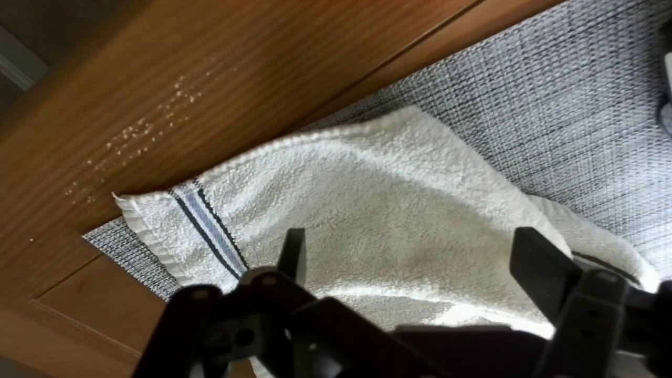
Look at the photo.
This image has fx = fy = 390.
the rumpled towel at (377, 205) further than 440 mm from cam
no
am i right that pixel (485, 218) is further from camera than pixel (289, 85)
yes
depth of pixel (541, 163)
Report lengths in mm.
about 219 mm
What's the depth to pixel (219, 296)? Report lengths in mm.
about 108 mm
